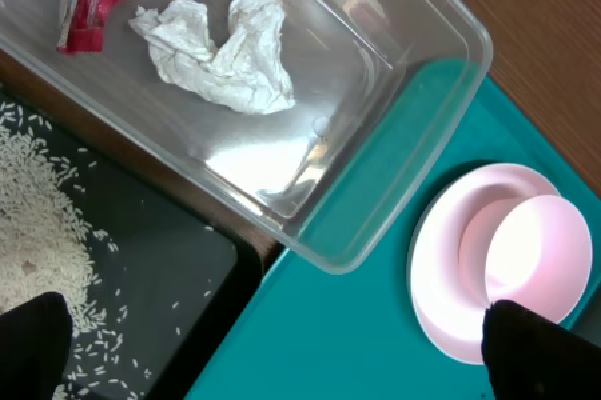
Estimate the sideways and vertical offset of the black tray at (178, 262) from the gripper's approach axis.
77 mm left, 139 mm down
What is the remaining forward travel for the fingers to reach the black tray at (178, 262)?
191 mm
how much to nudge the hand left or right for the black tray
77 mm left
